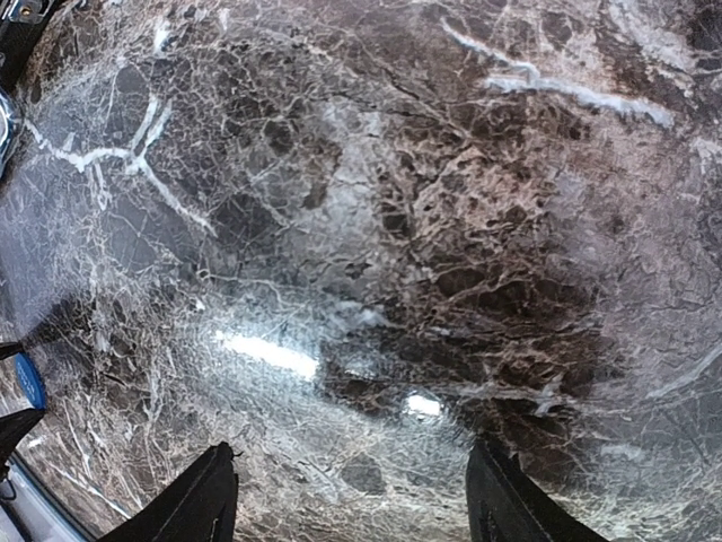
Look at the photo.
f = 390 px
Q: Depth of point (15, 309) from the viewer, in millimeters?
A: It's about 204 millimeters away.
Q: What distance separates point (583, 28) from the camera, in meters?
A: I'd say 0.067 meters.
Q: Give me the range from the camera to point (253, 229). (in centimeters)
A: Point (253, 229) sits about 11.1 centimeters away.
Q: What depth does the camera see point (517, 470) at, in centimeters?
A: 7.5 centimeters from the camera.
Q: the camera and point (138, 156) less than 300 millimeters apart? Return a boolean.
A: true
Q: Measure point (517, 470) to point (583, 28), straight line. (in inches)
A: Approximately 4.1 inches.
